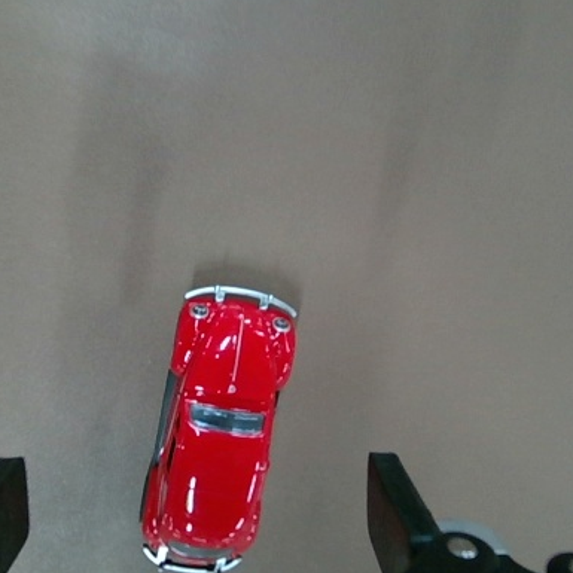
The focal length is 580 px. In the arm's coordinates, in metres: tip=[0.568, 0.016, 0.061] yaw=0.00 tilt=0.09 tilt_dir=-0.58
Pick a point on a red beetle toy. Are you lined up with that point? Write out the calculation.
Red beetle toy: at (216, 448)
Where the gripper would land: (199, 420)
Error right in the image ≈ 0.006 m
Error up in the image ≈ -0.010 m
Image right, in the arm's axes = (cos(yaw), sin(yaw)) = (cos(0.00), sin(0.00)) = (1.000, 0.000)
Image up, in the arm's axes = (-sin(yaw), cos(yaw)) = (0.000, 1.000)
Move = error right × image right + error up × image up = 0.006 × (1.000, 0.000) + (-0.010) × (0.000, 1.000) = (0.006, -0.010) m
Target = tip + move = (0.568, 0.016) + (0.006, -0.010) = (0.574, 0.006) m
Distance to move = √(0.006² + (-0.010)²) = 0.012 m
Lined up (within 0.02 m)? 0.012 < 0.02, so yes
